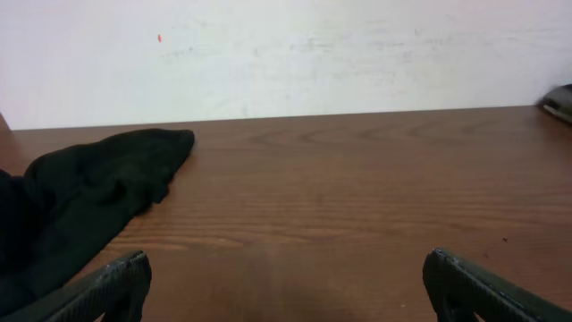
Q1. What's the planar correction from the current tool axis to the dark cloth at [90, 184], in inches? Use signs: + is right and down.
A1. -10.2, 4.8

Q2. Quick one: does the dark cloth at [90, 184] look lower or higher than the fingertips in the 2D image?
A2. higher

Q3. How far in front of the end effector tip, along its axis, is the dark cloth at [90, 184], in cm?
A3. 25.3

